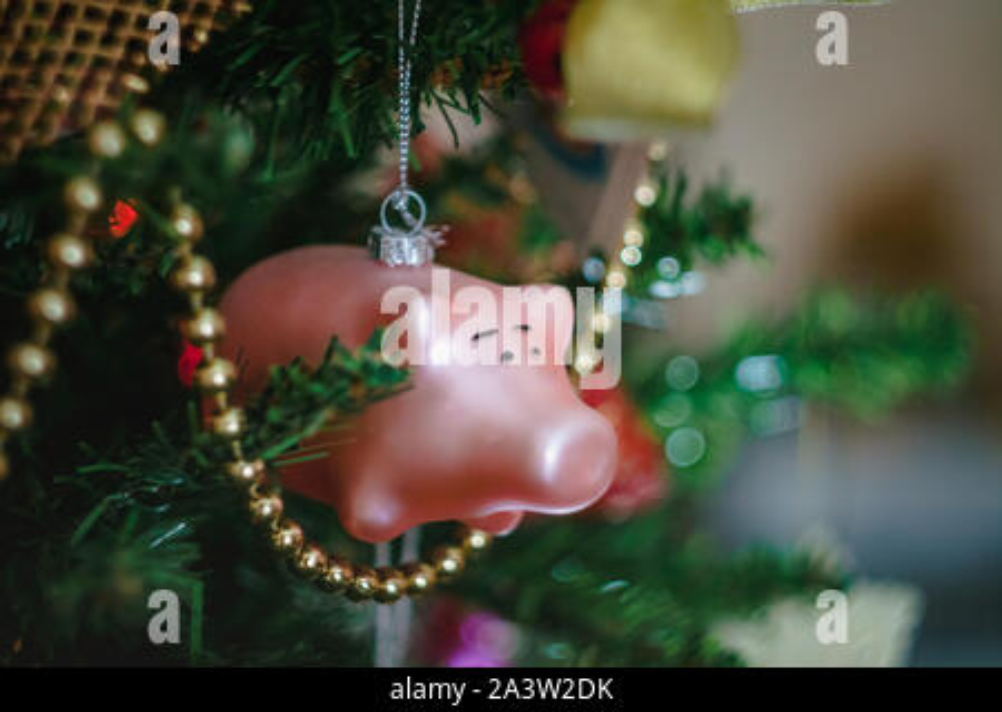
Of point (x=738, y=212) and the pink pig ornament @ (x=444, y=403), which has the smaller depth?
the pink pig ornament @ (x=444, y=403)
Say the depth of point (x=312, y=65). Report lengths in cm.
~27.1 centimetres
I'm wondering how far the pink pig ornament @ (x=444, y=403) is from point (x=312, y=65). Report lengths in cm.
~7.9 centimetres
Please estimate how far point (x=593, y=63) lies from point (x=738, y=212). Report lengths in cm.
~8.4 centimetres
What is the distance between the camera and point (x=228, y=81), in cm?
~27.9 centimetres
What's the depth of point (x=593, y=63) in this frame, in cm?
~27.6 centimetres
